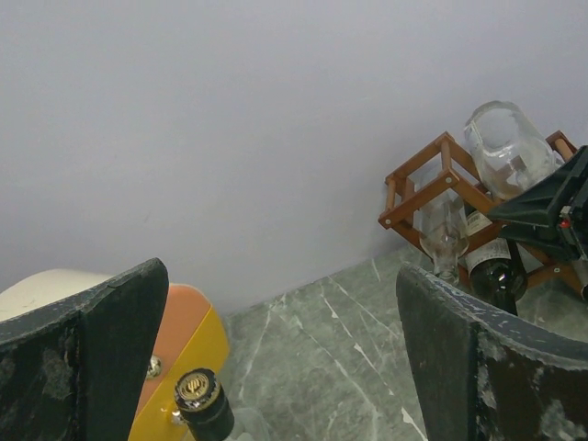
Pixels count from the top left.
So how far is the spot at (96, 173) from the spot at (549, 118), in millimetres?
811mm

What's the spatial distance between the spot at (537, 213) and the spot at (197, 281), in millimetres?
Best guess: 476mm.

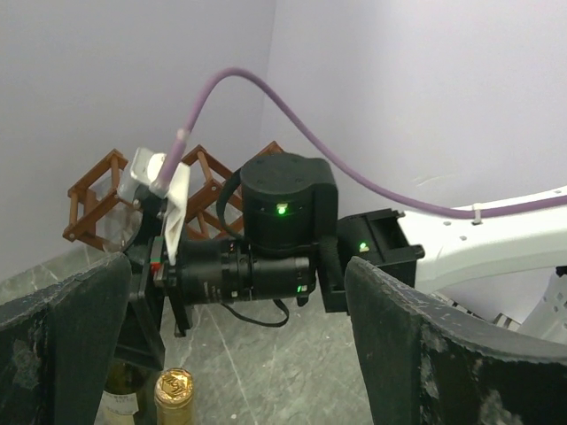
So how far is the spot at (451, 376) from the spot at (204, 253), in millimetres?
249mm

What's the spatial distance between the spot at (451, 340) and the spot at (287, 305), in millimetres?
Best guess: 694mm.

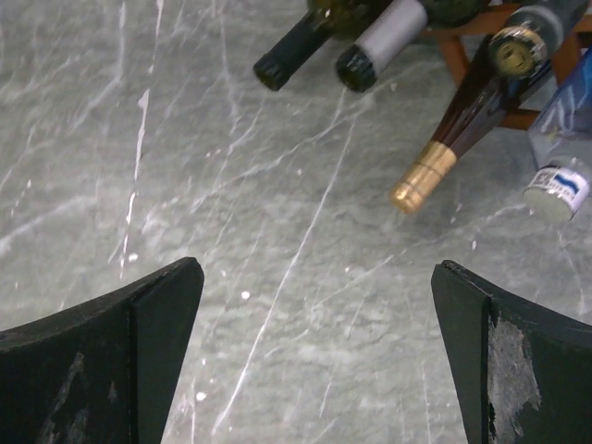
So how far is the spot at (92, 371) from the spot at (464, 54), in millimetres?
389mm

What's the spatial distance between the spot at (437, 31) and the spot at (274, 253), in millimetres?
Best guess: 252mm.

